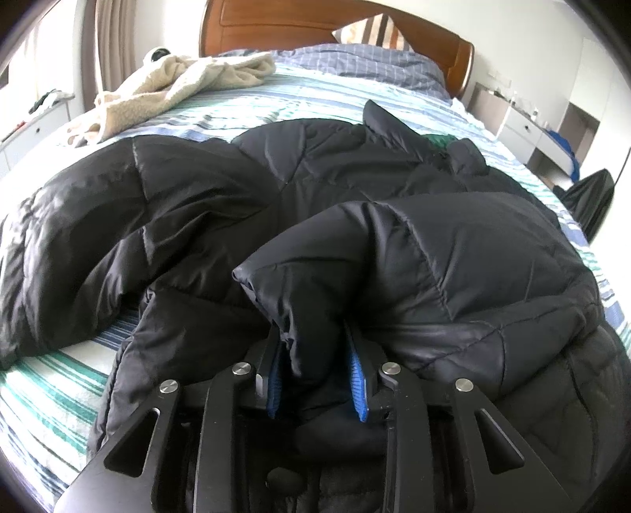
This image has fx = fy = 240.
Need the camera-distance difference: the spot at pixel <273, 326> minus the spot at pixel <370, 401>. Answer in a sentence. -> My estimate is 1.4 in.
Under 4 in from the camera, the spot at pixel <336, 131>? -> No
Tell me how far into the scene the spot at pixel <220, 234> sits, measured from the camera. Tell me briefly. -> Looks like 4.9 in.
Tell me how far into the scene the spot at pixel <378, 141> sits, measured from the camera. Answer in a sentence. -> It's roughly 9.5 in from the lens.
